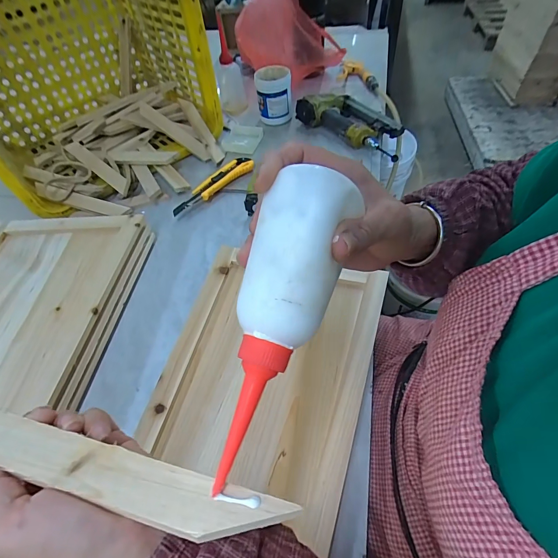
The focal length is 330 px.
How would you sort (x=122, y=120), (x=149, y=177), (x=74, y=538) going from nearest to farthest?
(x=74, y=538)
(x=149, y=177)
(x=122, y=120)

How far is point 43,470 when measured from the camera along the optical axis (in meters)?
0.18

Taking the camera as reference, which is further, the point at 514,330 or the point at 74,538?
the point at 514,330

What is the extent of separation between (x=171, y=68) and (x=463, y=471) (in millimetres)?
875

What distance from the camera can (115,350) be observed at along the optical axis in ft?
1.46

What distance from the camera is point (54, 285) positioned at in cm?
46.6

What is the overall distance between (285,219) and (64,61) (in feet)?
2.81

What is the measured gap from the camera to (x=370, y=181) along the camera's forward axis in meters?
0.22

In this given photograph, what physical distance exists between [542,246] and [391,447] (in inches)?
9.47

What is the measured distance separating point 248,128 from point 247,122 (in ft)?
0.07

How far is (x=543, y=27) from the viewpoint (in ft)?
5.51

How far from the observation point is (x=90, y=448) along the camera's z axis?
0.19 meters

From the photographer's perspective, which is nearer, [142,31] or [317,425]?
[317,425]

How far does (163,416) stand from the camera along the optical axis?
0.37 metres

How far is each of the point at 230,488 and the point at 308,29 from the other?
2.866ft

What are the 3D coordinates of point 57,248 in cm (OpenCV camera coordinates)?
(-34.0, -4.7, 50.8)

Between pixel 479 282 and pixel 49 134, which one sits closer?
pixel 479 282

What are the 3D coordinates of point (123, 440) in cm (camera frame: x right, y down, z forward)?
(-10.6, 11.0, 22.2)

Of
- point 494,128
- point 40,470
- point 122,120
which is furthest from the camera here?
point 494,128

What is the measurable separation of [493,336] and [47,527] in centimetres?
27.1

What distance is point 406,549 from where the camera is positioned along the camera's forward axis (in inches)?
11.60

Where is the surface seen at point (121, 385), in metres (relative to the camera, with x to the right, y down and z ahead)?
(-0.198, 0.135, 0.412)

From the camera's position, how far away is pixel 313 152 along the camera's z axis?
0.21m
